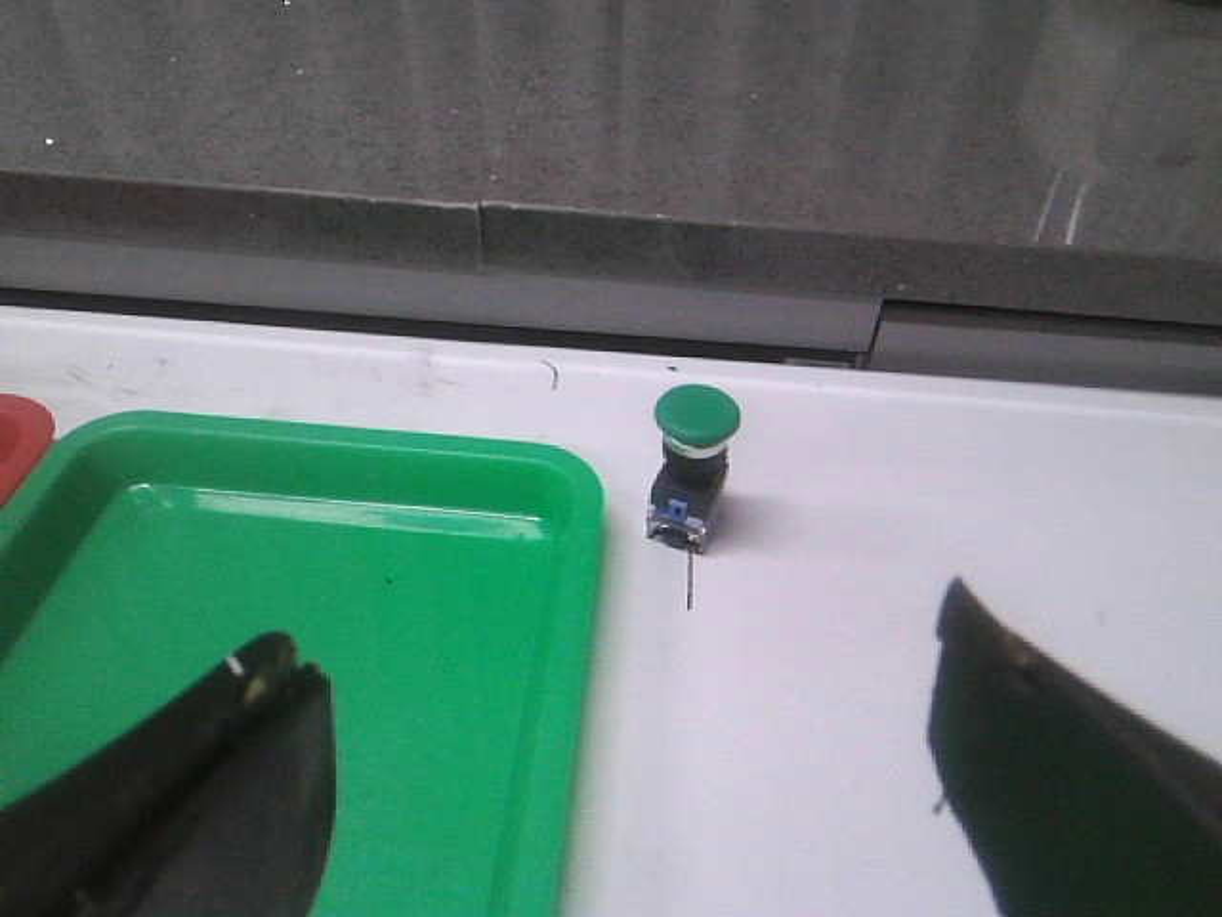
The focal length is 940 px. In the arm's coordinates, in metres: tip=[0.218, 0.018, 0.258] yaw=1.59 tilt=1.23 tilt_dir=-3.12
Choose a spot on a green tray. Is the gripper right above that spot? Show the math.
Green tray: at (426, 564)
Where the gripper would land: below the picture
Error right in the picture: about -0.089 m
Error up in the picture: about 0.226 m
Picture right, in the arm's axes = (cos(yaw), sin(yaw)) = (cos(1.59), sin(1.59)) = (-0.019, 1.000)
Picture up, in the arm's axes = (-sin(yaw), cos(yaw)) = (-1.000, -0.019)
Move = error right * picture right + error up * picture up = -0.089 * (-0.019, 1.000) + 0.226 * (-1.000, -0.019) = (-0.224, -0.093) m
New position = tip + move = (0.218, 0.018) + (-0.224, -0.093) = (-0.006, -0.075) m
Length of the move = sqrt((-0.224)^2 + (-0.093)^2) = 0.243 m
Lined up (within 0.02 m)? 0.243 >= 0.02, so no
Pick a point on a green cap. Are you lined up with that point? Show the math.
Green cap: at (697, 415)
Where the gripper would land: below the picture
Error right in the picture: about 0.035 m
Error up in the picture: about 0.250 m
Picture right, in the arm's axes = (cos(yaw), sin(yaw)) = (cos(1.59), sin(1.59)) = (-0.019, 1.000)
Picture up, in the arm's axes = (-sin(yaw), cos(yaw)) = (-1.000, -0.019)
Move = error right * picture right + error up * picture up = 0.035 * (-0.019, 1.000) + 0.250 * (-1.000, -0.019) = (-0.251, 0.030) m
New position = tip + move = (0.218, 0.018) + (-0.251, 0.030) = (-0.033, 0.048) m
Length of the move = sqrt((-0.251)^2 + 0.030^2) = 0.253 m
Lined up (within 0.02 m)? 0.253 >= 0.02, so no
